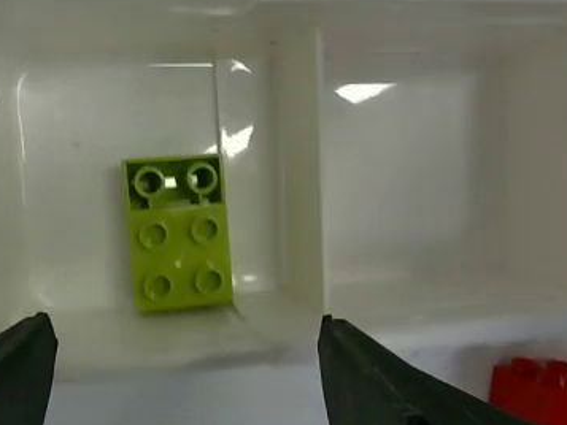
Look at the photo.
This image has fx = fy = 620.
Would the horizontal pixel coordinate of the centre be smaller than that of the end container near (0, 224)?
no

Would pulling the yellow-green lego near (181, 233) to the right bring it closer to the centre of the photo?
yes

